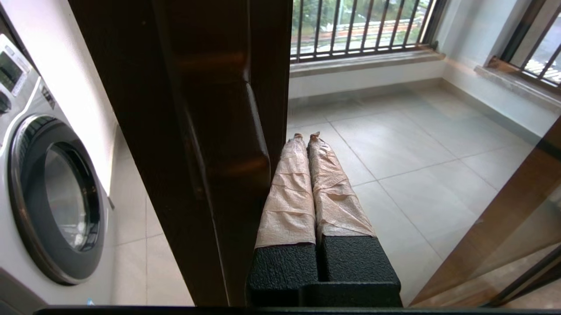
**Question:** How far is pixel column 366, row 180 from me, looking through this camera in metres? Just the number.
**Answer:** 1.77

**Question:** What's the depth to pixel column 55, row 240 in metres? Just the number.
**Answer:** 0.74

**Question:** Is pixel column 402, row 163 nearer the camera than pixel column 303, row 59, or is it the reverse?
**Answer:** pixel column 402, row 163

**Question:** Need depth of pixel column 347, row 127 from the camera. I need it in metres. Just the number.
**Answer:** 2.16

**Question:** Report the depth value at pixel column 305, row 76. I need it in metres. Just the number.
**Answer:** 2.26

**Question:** Need depth of pixel column 371, row 132 from the camera. I need it in metres. Just the number.
**Answer:** 2.12

